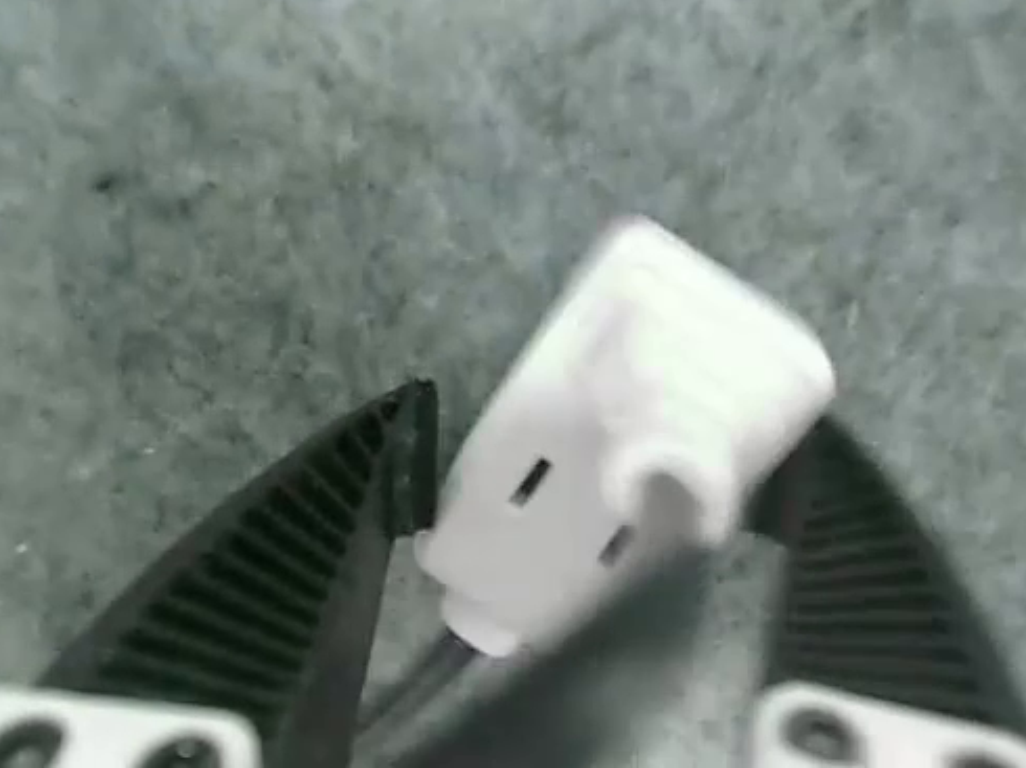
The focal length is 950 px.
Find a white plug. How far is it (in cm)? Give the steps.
Location: (666, 369)
Edges: (486, 653), (740, 281)
Apparent span = √((740 − 486)² + (653 − 281)²) = 450 px
Actual span ≈ 5.6 cm
Depth = focal length × actual span ÷ apparent span = 950 × 5.6 ÷ 450 = 11.8 cm
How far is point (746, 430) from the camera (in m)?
0.109
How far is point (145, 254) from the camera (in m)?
0.133
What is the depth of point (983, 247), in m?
0.130
